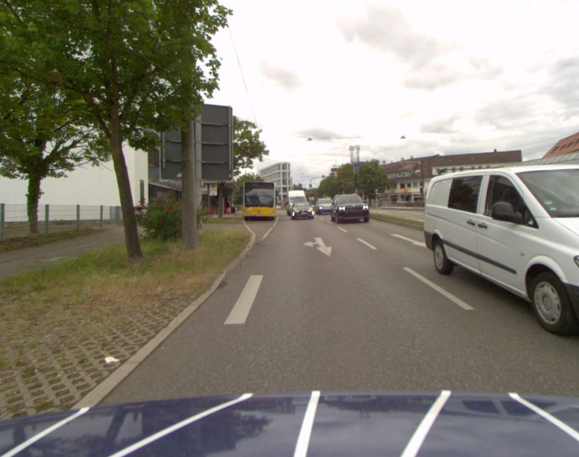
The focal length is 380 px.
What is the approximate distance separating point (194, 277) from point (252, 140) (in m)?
19.3

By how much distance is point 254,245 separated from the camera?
13.2 meters

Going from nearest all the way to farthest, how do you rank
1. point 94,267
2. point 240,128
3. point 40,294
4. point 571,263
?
point 571,263
point 40,294
point 94,267
point 240,128

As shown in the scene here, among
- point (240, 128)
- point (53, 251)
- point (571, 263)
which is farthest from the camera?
point (240, 128)

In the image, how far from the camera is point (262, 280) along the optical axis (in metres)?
8.08

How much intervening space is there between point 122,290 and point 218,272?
1.95 m

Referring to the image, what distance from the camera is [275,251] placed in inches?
480

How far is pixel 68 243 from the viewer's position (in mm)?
14842

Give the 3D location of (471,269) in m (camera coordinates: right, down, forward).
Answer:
(2.79, 0.61, 5.72)

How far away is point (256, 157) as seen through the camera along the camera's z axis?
1090 inches

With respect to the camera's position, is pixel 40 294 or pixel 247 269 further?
pixel 247 269

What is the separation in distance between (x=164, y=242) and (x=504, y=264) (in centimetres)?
1023

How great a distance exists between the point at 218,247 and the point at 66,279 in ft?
15.9

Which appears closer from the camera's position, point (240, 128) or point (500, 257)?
point (500, 257)

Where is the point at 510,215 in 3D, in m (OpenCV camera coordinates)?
(3.47, -0.21, 5.76)

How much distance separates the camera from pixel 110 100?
7.76 m

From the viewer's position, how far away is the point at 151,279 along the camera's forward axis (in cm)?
772

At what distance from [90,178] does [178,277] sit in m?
24.8

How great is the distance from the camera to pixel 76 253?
12246 mm

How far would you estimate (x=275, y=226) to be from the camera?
78.3 feet

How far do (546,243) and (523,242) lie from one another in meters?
0.25

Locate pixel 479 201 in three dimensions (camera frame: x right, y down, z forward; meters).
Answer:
(2.99, -0.43, 5.80)
